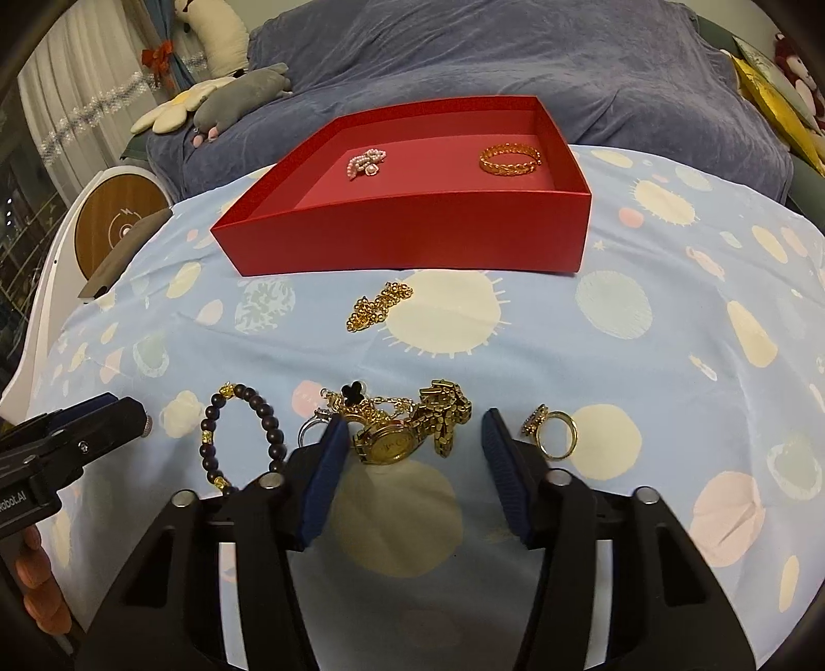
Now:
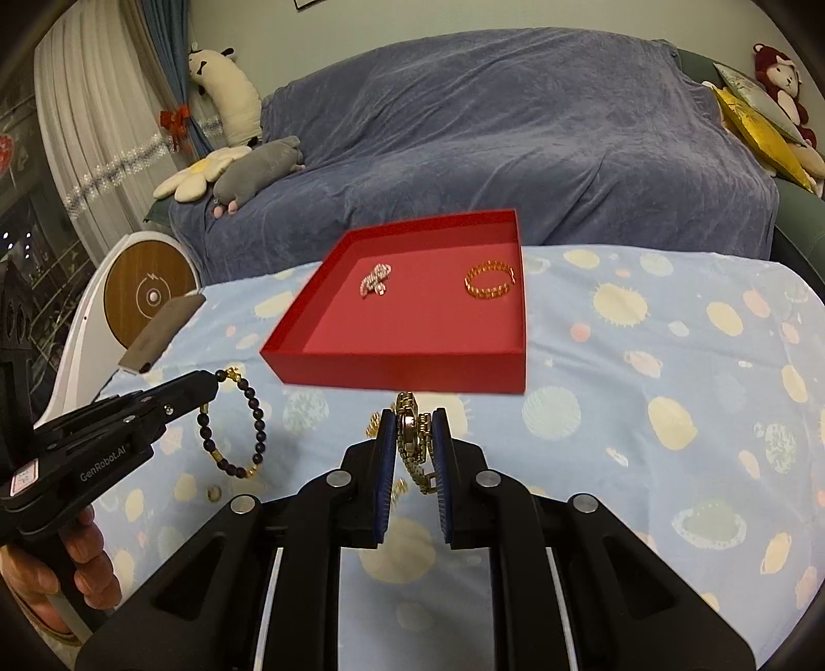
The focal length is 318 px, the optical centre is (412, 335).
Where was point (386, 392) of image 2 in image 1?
[380, 271]
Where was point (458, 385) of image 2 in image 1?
[485, 259]
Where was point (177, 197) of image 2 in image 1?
[154, 130]
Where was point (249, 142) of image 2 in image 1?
[234, 74]
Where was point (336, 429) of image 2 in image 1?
[306, 323]
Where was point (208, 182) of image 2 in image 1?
[188, 111]
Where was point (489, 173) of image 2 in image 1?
[494, 91]
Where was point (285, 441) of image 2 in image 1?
[237, 347]
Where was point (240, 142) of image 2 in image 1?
[225, 74]
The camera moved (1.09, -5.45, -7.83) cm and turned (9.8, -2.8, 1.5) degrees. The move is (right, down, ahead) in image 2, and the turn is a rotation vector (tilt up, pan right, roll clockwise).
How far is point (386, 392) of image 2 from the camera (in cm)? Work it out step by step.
In image 1: (380, 271)
Lens distortion: small
Without the rotation = (380, 271) rotated by (-9.8, 2.8, -1.5) degrees = (395, 327)
Shift in y = 327 - 392 = -65 px
Pixels from centre = 327 - 335 = -8 px
Depth = (focal length * move down - pixels from centre * move ahead) / shift = (318 * (-5.45) - (-8) * (-7.83)) / (-65) = (-1733.1 - 62.64) / (-65) = -1795.74 / (-65) = 27.6 cm
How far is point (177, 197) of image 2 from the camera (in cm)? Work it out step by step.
In image 1: (154, 130)
Lens distortion: too large to triangulate
Depth by eye ~ 96.5 cm
